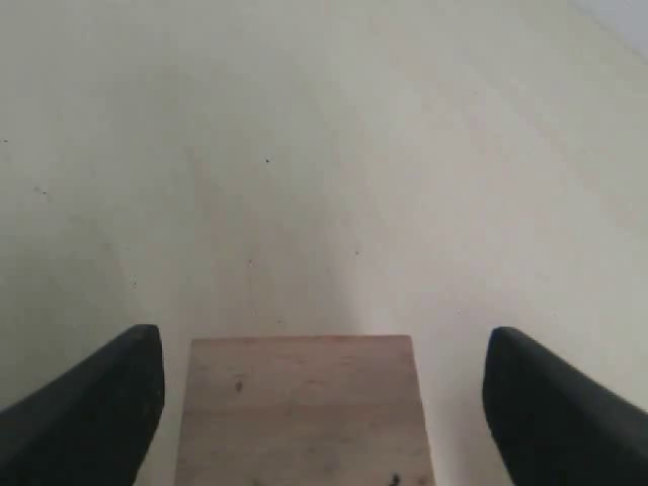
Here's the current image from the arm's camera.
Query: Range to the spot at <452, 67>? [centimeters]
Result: 29.8 centimeters
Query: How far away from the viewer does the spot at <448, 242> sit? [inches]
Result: 8.9 inches
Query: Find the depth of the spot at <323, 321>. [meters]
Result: 0.203 meters
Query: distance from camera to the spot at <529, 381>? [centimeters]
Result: 9.8 centimeters
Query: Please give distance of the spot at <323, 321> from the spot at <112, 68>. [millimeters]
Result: 194 millimeters
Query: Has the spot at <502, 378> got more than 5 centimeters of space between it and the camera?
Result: Yes
